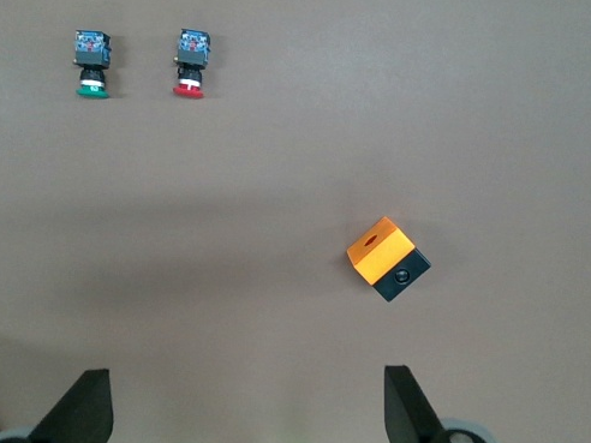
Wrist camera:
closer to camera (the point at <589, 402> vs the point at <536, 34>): the point at <536, 34>
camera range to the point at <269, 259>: 25.4 inches
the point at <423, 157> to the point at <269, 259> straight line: 9.8 inches
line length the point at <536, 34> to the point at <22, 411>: 35.1 inches
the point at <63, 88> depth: 23.1 inches
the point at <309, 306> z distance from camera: 26.1 inches
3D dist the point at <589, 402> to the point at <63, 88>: 34.1 inches
